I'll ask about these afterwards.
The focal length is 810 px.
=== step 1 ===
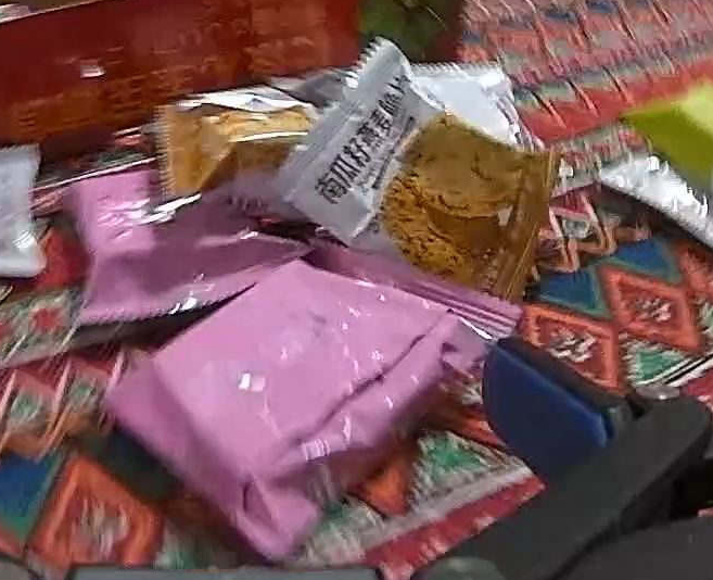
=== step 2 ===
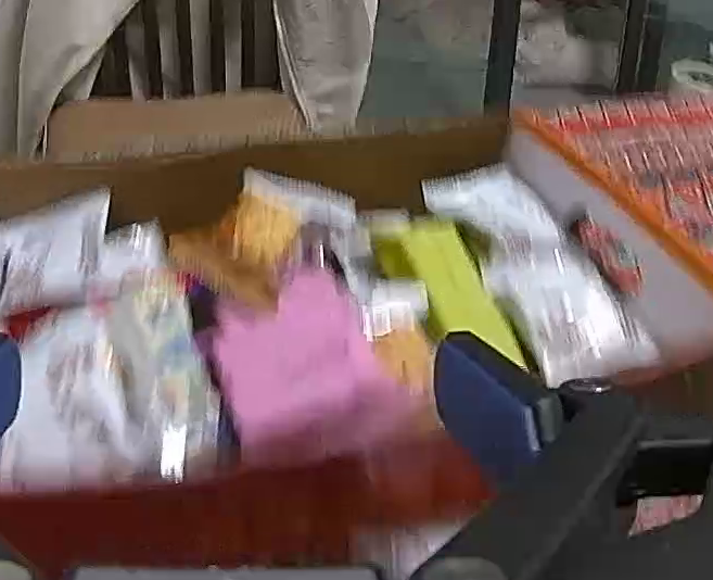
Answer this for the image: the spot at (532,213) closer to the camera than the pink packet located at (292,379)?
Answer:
no
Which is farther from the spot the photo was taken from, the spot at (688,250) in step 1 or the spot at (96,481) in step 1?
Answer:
the spot at (688,250) in step 1
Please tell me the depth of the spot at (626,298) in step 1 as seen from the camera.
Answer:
roughly 25.5 cm
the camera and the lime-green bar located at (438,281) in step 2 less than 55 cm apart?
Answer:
yes
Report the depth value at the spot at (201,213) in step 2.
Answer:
roughly 43.2 cm
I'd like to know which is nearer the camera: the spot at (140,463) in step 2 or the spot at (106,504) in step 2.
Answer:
the spot at (106,504) in step 2
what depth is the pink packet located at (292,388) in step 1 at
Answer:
roughly 19.7 cm
